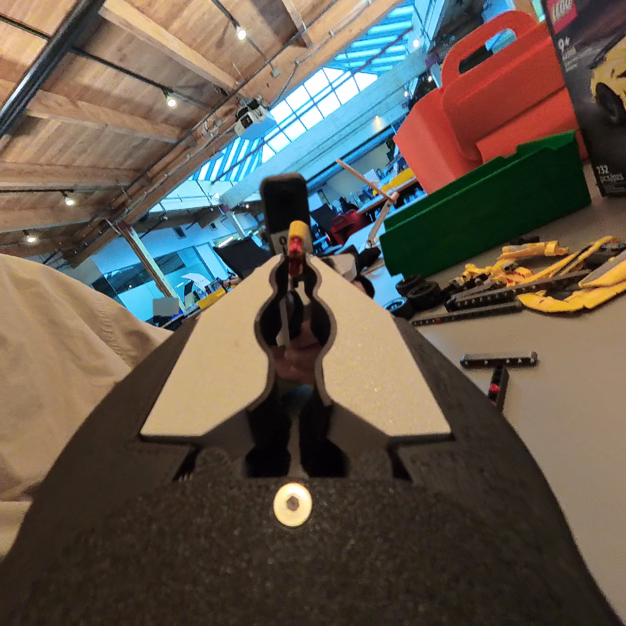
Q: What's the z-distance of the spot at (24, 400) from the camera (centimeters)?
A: 29.6
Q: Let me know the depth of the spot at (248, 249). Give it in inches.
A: 60.6
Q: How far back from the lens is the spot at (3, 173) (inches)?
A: 129.8
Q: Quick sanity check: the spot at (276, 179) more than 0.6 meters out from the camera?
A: No.
